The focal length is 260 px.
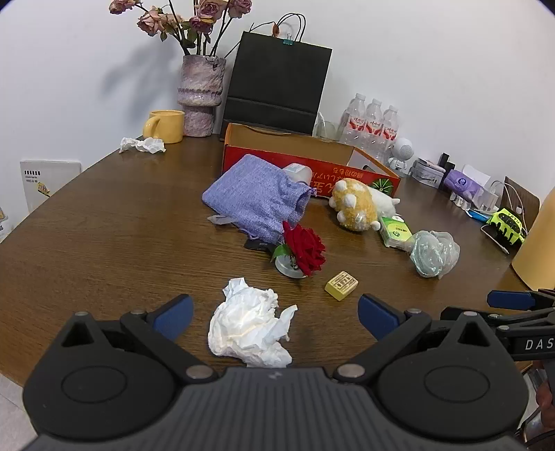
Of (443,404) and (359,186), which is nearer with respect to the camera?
(443,404)

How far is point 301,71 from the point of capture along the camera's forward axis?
23.60 inches

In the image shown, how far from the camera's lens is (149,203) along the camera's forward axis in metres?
0.329

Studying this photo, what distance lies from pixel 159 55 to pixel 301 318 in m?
0.854

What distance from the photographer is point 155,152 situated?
51.1cm

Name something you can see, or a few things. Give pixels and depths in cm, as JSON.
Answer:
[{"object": "plush toy", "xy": [357, 205], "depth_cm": 34.5}, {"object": "green packet", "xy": [395, 230], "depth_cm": 36.6}, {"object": "yellow eraser", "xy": [341, 286], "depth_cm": 24.6}, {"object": "yellow mug", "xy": [164, 126], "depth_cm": 55.7}, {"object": "black paper bag", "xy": [277, 86], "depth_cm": 62.1}, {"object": "purple cloth pouch", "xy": [253, 197], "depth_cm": 30.8}]

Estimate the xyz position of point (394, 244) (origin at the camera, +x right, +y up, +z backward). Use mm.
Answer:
(172, -18, -349)

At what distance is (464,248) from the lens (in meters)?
0.426

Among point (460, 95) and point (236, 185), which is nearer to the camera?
point (236, 185)

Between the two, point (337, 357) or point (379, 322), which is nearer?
point (379, 322)

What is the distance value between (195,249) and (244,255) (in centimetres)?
5.3

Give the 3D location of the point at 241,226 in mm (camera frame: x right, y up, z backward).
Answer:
(-42, 8, -312)

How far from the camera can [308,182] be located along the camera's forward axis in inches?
15.05

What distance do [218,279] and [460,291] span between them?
0.324m

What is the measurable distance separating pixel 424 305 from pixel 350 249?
12.2 centimetres

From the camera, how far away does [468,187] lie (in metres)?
0.656

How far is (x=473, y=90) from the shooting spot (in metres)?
0.687

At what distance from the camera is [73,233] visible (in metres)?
0.241
